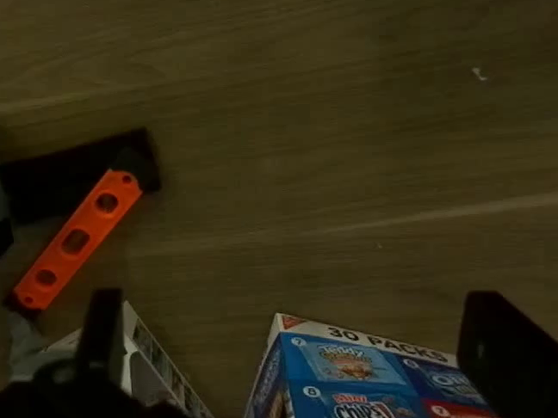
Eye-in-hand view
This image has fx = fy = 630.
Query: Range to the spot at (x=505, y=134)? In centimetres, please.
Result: 65.4 cm
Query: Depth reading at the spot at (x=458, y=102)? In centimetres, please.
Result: 64.0 cm
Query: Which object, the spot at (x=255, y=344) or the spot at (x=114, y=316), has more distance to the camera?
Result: The spot at (x=255, y=344)
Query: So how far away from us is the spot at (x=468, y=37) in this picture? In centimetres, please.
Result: 62.3 cm
